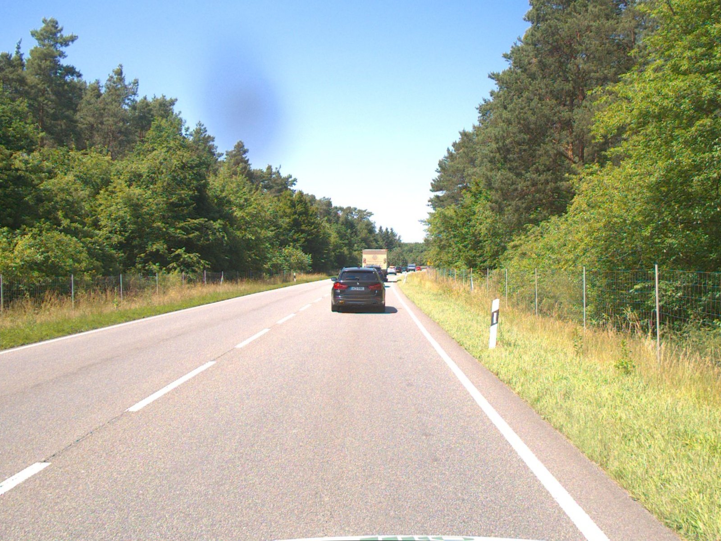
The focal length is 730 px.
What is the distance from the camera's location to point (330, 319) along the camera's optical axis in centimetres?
2131

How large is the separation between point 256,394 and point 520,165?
3518cm

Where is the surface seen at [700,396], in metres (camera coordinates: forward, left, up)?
(8.56, -4.04, -1.43)

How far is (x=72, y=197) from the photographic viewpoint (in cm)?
4470

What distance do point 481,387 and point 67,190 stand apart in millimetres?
32276

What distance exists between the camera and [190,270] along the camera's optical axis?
50211 millimetres

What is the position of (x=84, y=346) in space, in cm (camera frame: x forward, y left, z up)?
(1402, 526, -138)

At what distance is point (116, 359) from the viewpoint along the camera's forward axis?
11894mm

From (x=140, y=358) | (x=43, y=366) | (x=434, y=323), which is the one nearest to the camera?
(x=43, y=366)

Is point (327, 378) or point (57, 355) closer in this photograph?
point (327, 378)

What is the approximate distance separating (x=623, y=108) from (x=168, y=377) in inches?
436

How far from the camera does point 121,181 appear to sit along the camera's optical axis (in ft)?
161

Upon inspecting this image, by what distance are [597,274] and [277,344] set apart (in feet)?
46.3

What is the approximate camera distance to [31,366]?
11.1m

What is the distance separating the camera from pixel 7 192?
36438 mm

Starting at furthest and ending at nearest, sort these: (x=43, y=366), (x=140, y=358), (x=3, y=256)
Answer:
1. (x=3, y=256)
2. (x=140, y=358)
3. (x=43, y=366)

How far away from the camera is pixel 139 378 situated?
9.95m

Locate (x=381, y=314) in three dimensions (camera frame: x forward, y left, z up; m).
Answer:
(24.23, -0.70, -1.39)

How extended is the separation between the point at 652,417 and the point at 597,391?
4.31 feet

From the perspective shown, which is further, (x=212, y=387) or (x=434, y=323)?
(x=434, y=323)

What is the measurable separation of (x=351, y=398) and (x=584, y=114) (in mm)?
30861

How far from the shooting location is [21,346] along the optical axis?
13920 millimetres

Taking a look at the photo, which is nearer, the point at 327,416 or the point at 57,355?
the point at 327,416
